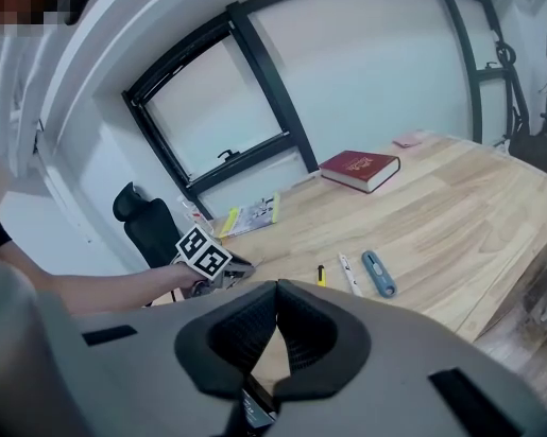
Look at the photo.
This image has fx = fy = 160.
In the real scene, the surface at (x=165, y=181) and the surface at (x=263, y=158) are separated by 0.712 m, point to point.
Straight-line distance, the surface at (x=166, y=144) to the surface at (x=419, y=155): 1.466 m.
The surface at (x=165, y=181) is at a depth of 0.982 m.
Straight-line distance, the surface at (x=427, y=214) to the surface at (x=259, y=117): 0.994 m.
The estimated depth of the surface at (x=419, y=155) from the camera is 0.442 m.
